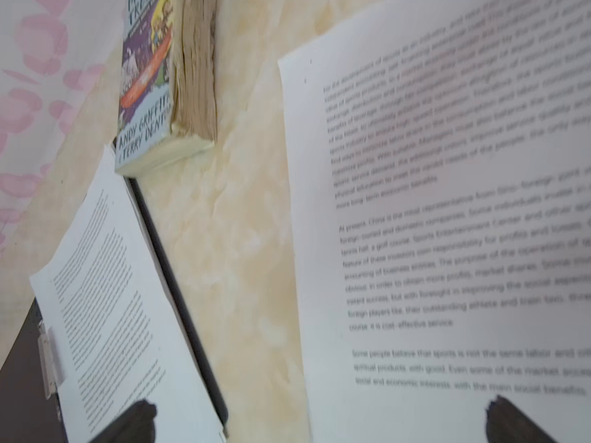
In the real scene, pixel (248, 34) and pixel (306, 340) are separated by 21.3 cm, point to point.
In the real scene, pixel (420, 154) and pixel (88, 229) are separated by 38.0 cm, point to point.
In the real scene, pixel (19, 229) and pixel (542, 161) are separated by 71.3 cm, point to point.
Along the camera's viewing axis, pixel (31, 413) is 45.6 cm out.
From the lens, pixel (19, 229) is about 58.6 cm away.
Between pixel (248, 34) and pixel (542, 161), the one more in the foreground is pixel (542, 161).
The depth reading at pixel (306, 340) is 19.9 cm.
